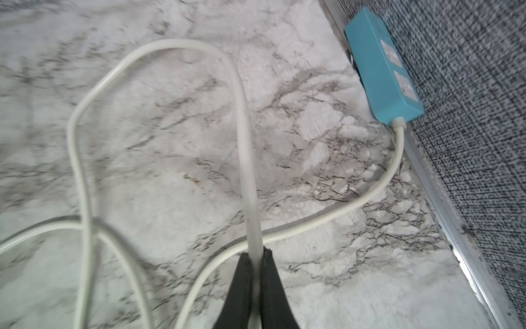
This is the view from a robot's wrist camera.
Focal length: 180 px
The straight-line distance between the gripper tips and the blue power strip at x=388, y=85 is 9.1 in.
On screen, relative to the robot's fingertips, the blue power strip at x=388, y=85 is higher.
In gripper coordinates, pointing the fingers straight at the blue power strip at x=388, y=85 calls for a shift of 5.8 in to the right and 2.6 in up.
